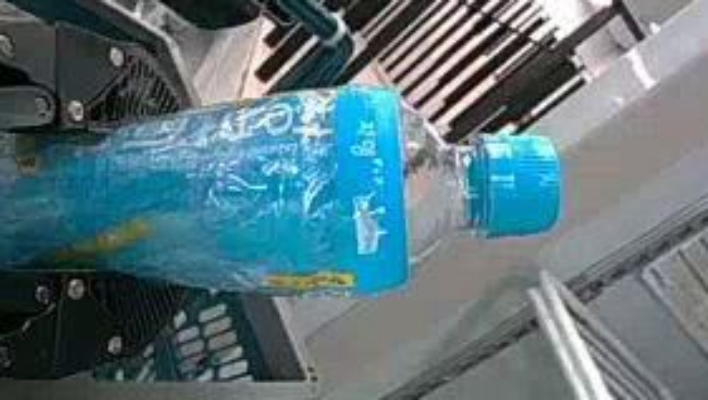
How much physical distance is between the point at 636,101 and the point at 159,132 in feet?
0.753

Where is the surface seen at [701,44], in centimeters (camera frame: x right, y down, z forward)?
(16.2, -7.3, 25.2)

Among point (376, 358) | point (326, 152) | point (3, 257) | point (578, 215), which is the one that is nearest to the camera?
point (326, 152)

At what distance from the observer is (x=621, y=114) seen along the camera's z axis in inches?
10.54

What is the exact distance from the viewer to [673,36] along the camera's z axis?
0.263 meters

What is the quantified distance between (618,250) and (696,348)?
0.408 ft

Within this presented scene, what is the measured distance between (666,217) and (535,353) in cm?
12.3

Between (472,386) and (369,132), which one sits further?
(472,386)

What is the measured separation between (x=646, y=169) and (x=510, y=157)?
7.85 inches

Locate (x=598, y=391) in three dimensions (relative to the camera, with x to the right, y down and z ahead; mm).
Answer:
(106, 83, 235)

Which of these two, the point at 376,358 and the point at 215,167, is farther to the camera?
the point at 376,358

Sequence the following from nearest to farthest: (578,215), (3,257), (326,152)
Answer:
(326,152), (3,257), (578,215)

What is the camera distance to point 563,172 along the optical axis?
28.8 centimetres

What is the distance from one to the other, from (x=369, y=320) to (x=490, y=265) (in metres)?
0.081

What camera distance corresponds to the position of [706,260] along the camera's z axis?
1.066ft

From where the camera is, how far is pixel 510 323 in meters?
0.345

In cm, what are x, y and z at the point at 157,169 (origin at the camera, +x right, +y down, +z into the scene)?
(-4.6, -0.7, 12.7)

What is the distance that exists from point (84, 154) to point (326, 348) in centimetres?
24.4

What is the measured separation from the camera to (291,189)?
11.6cm

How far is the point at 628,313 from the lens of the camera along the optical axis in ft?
1.134

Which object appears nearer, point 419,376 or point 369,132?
point 369,132

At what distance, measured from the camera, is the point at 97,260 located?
0.136 meters

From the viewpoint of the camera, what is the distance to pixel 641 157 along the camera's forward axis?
28.1 centimetres
